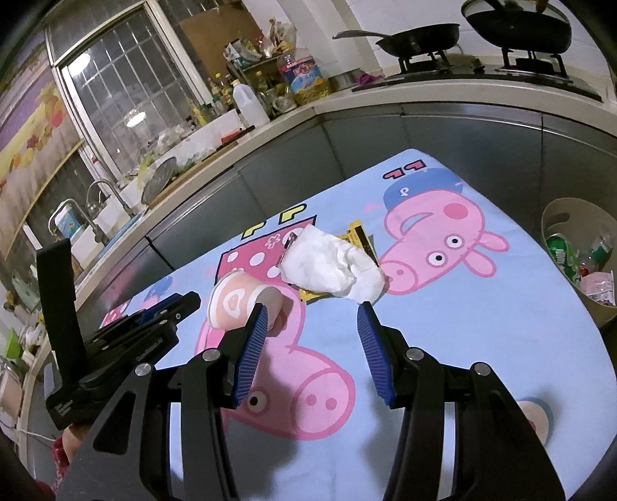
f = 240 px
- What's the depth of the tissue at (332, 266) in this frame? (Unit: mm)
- Roughly 266 mm from the viewpoint.
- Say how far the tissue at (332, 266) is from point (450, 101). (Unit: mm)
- They're about 460 mm apart.
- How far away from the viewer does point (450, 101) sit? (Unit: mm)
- Roughly 376 mm.
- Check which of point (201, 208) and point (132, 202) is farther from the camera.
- It would be point (132, 202).
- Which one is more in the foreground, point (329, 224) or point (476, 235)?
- Point (476, 235) sits closer.
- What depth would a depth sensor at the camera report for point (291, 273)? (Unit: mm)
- Its depth is about 282 mm.
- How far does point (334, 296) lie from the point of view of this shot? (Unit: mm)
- Its depth is about 263 mm.
